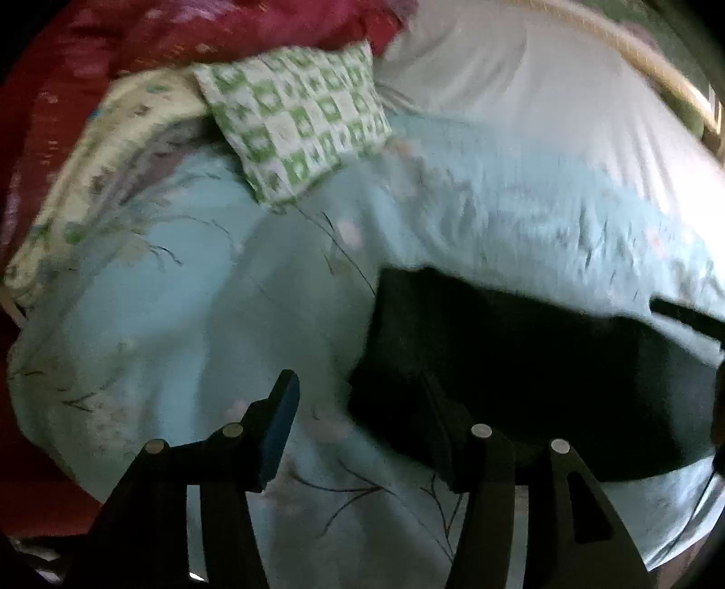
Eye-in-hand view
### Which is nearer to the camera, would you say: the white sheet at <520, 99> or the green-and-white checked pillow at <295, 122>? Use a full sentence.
Of the white sheet at <520, 99> and the green-and-white checked pillow at <295, 122>, the one in front from the camera's view is the green-and-white checked pillow.

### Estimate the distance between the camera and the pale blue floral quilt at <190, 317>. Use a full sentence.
The depth of the pale blue floral quilt at <190, 317> is 0.191 meters.

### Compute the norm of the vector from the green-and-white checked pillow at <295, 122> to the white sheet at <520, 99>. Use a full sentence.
The distance from the green-and-white checked pillow at <295, 122> to the white sheet at <520, 99> is 0.510 meters.

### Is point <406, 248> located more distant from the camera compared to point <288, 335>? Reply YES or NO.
YES

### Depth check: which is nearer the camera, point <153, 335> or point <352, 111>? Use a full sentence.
Of the two, point <153, 335> and point <352, 111>, the one nearest the camera is point <153, 335>.

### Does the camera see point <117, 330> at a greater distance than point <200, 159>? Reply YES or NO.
NO

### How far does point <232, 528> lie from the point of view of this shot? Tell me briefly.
Point <232, 528> appears at a camera distance of 0.041 meters.

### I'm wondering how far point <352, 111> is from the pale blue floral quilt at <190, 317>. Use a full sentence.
The real-world distance between the pale blue floral quilt at <190, 317> and point <352, 111> is approximately 0.399 meters.

